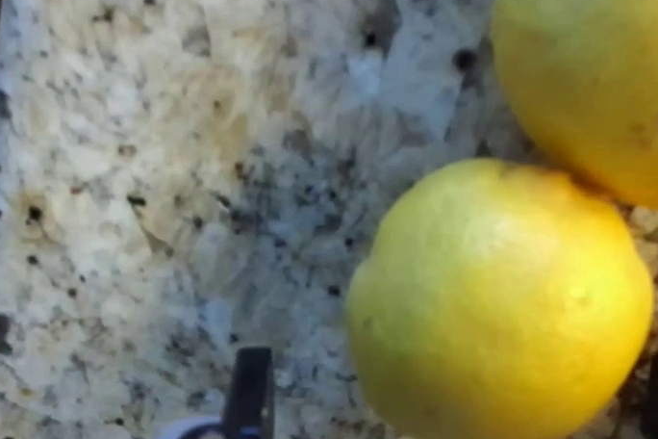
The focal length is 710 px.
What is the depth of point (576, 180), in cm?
14.1
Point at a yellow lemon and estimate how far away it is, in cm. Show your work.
Pixel: (500, 305)
Opposite edges: (372, 245), (623, 378)
Size in pixels = √((623 − 372)² + (378 − 245)²) = 284 px
Actual size ≈ 5.6 cm
Depth = focal length × actual size / size in pixels = 710 × 5.6 / 284 = 14.0 cm
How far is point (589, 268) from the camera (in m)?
0.128
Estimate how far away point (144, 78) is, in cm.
17.2
